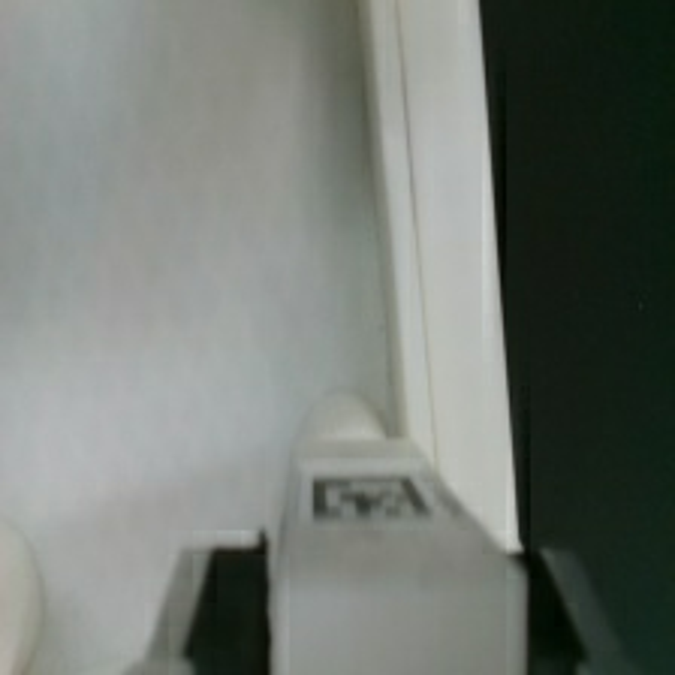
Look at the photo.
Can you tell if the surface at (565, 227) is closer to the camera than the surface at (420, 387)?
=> No
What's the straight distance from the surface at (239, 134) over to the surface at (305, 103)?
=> Approximately 0.8in
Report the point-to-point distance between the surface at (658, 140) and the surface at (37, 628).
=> Approximately 8.7in
